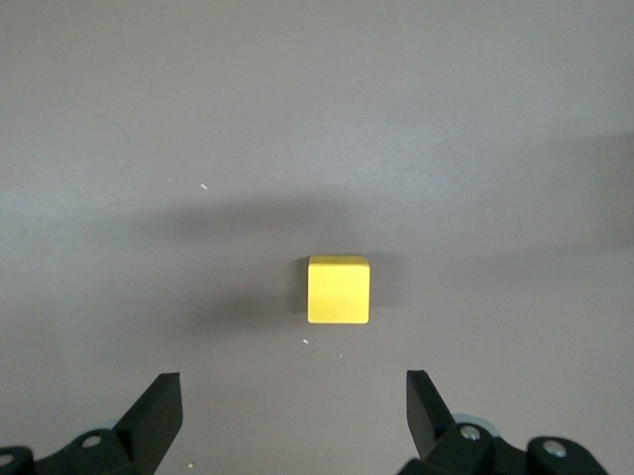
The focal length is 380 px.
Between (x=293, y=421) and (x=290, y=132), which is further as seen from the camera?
(x=293, y=421)

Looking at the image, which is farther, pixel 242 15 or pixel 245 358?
pixel 245 358

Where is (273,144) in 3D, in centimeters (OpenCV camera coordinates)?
(-4.1, -8.5, 34.5)

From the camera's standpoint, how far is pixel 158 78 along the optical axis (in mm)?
340

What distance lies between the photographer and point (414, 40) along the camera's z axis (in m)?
0.334

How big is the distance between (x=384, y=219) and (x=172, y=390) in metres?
0.252

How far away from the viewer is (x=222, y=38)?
0.335 metres

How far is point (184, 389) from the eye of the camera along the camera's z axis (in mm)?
373

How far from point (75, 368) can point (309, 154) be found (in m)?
0.308

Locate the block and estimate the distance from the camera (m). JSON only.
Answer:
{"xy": [337, 289], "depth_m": 0.311}

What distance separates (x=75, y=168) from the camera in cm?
34.9

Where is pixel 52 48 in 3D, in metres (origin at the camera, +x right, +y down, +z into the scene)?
(-0.237, -0.169, 0.337)

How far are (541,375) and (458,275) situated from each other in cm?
13.1

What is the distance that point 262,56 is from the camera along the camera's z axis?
1.104 ft

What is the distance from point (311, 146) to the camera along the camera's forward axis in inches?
13.59

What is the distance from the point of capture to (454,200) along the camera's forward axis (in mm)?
350

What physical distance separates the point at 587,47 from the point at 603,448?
38.0 centimetres
